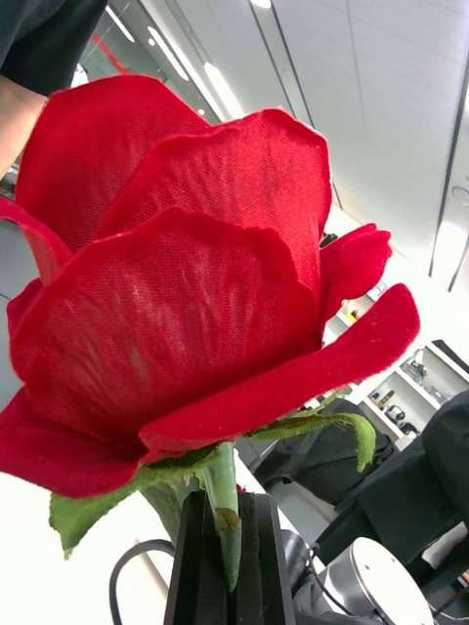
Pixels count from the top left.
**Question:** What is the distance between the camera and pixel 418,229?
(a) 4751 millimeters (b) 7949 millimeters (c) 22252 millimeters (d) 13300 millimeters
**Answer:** a

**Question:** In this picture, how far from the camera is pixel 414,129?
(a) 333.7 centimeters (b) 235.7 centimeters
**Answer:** a

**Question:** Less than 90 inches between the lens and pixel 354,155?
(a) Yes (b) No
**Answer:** b

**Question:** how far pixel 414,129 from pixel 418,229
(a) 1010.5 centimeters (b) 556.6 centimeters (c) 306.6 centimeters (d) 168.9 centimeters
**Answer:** d

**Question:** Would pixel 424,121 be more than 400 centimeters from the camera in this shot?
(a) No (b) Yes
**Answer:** a

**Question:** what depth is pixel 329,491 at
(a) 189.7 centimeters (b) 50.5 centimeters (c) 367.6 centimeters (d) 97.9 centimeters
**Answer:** a

